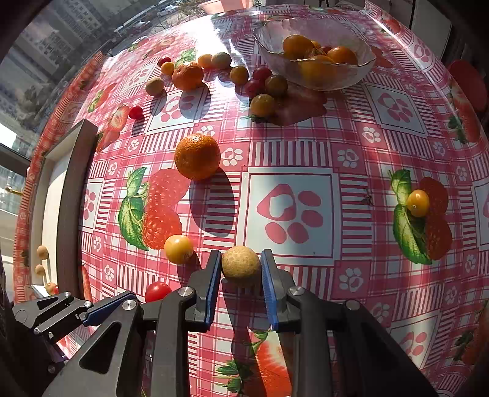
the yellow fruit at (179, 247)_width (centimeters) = 2.2
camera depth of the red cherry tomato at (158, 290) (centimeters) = 12.8
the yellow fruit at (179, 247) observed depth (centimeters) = 12.8
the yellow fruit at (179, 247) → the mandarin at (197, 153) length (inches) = 2.7
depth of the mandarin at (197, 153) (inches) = 5.0
